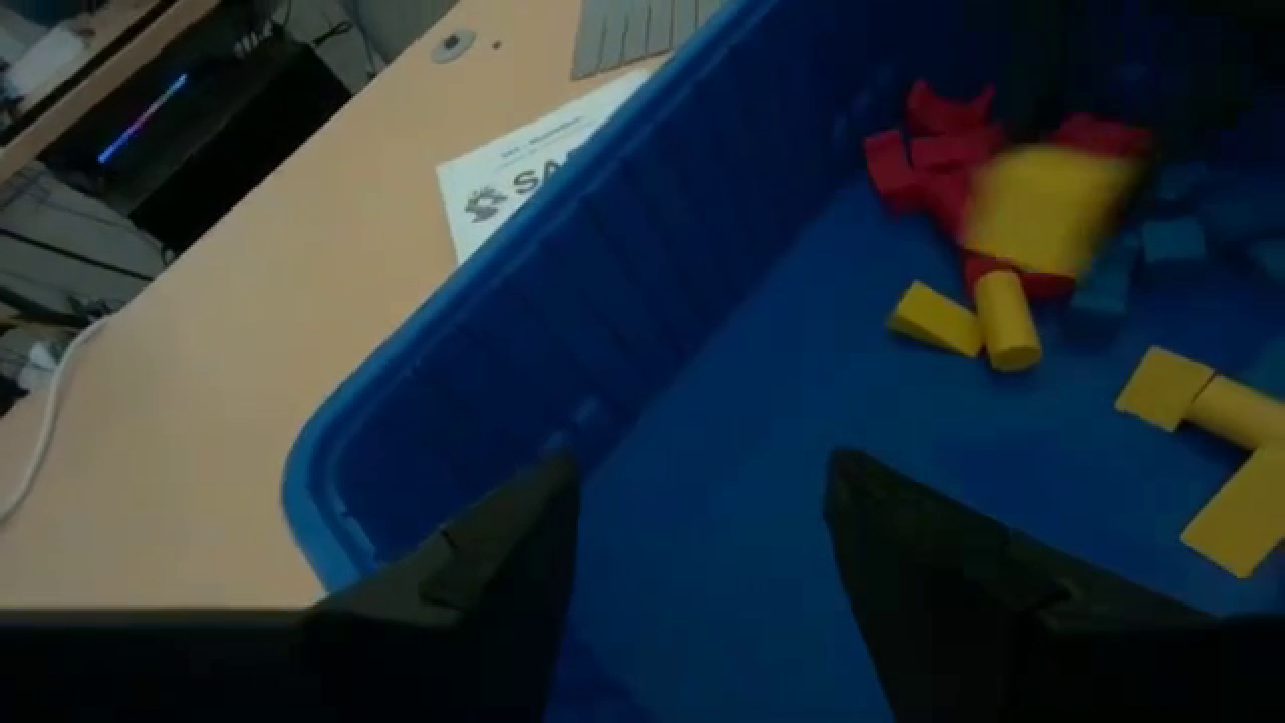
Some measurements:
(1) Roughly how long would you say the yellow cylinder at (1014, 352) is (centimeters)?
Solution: ~6.6 centimeters
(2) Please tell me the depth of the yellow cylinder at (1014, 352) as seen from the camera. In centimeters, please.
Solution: ~40.0 centimeters
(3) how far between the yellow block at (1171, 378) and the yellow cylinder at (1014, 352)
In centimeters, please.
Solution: ~8.0 centimeters
